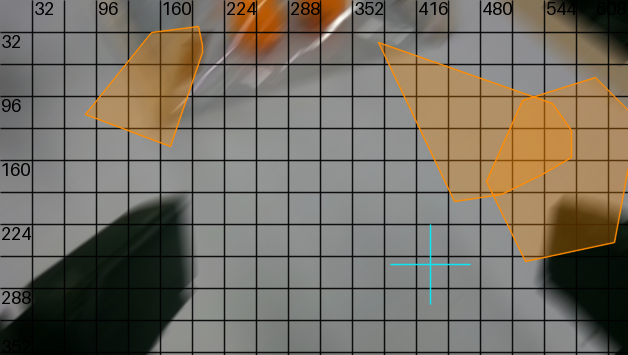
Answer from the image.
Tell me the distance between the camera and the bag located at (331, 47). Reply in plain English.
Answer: The bag located at (331, 47) has a depth from the camera of 12.4 inches.
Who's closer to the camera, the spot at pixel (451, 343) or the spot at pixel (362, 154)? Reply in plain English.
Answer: Comparing how far the spot at pixel (451, 343) and the spot at pixel (362, 154) are from the camera, the nearer is the spot at pixel (451, 343).
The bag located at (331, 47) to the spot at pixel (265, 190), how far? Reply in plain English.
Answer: Between the bag located at (331, 47) and the spot at pixel (265, 190), the distance is 5.8 inches.
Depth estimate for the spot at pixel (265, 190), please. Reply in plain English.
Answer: From where the picture was taken, the spot at pixel (265, 190) is about 9.2 inches away.
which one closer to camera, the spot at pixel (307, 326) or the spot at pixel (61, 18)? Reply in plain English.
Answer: Between the spot at pixel (307, 326) and the spot at pixel (61, 18), the one closer to the camera is the spot at pixel (307, 326).
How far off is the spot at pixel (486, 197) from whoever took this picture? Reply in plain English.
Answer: The distance between the lens and the spot at pixel (486, 197) is 9.5 inches.
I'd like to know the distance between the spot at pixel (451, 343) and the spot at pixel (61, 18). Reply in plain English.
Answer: The 3D distance between the spot at pixel (451, 343) and the spot at pixel (61, 18) comes to 14.3 inches.
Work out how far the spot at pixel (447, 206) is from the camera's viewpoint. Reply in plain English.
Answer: The z-distance from the camera to the spot at pixel (447, 206) is 9.3 inches.
